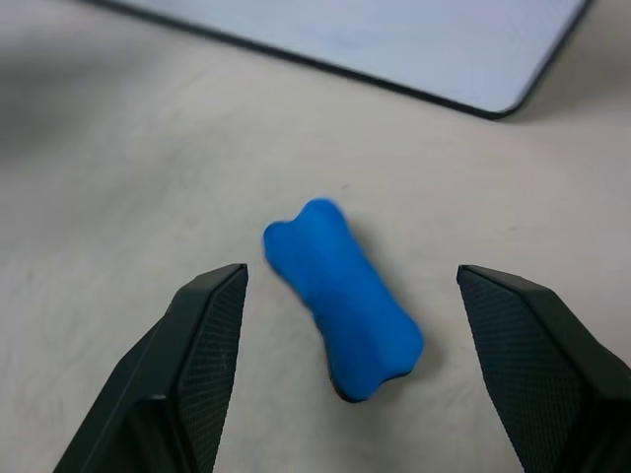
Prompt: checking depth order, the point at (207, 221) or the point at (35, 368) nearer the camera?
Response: point at (35, 368)

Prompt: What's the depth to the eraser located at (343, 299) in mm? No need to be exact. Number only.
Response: 142

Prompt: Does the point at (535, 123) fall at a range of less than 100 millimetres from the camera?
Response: no

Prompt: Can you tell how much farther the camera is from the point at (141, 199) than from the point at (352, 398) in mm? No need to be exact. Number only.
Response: 38

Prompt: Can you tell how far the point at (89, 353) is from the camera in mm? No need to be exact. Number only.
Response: 141

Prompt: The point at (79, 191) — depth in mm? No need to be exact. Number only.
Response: 171

